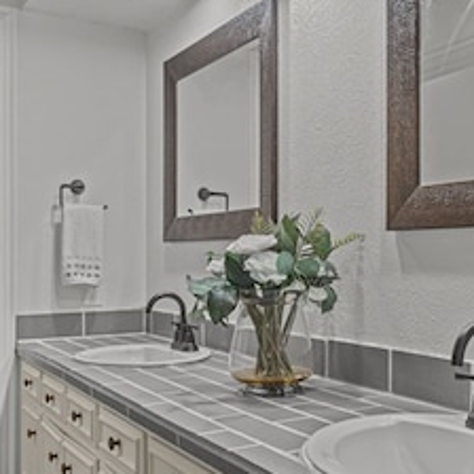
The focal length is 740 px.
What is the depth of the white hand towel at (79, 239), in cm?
284.4
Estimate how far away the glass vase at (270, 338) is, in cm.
174.2
